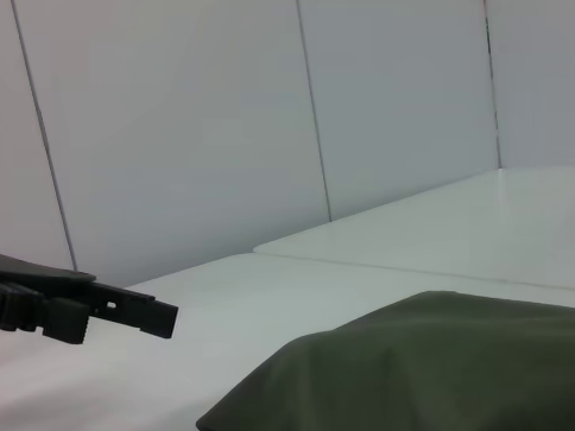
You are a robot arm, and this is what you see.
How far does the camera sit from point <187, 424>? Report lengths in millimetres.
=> It's roughly 467 mm from the lens.
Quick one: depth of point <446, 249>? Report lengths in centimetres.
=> I'd say 81.2 cm.
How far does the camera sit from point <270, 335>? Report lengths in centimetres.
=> Close to 61.4 cm.
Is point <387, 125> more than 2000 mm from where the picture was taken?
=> No.
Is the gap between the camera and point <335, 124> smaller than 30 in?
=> No.
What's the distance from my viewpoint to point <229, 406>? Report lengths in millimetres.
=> 426 mm, roughly.
